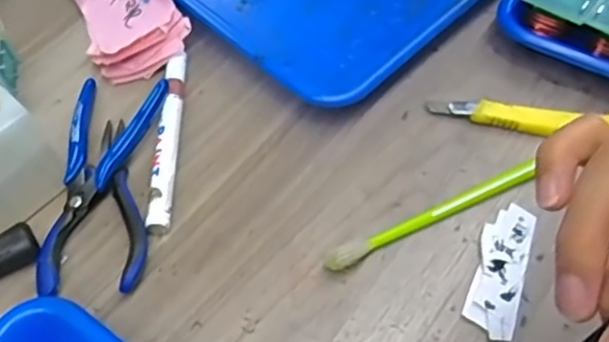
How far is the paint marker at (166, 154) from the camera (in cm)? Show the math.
Edge pixels: (177, 54), (157, 233)
True span across the view ~ 12.2 cm
Apparent span = sqrt((177 - 157)**2 + (233 - 54)**2) = 180 px
Focal length ~ 620 px
Depth = focal length * true span / apparent span = 620 * 12.2 / 180 = 42.0 cm
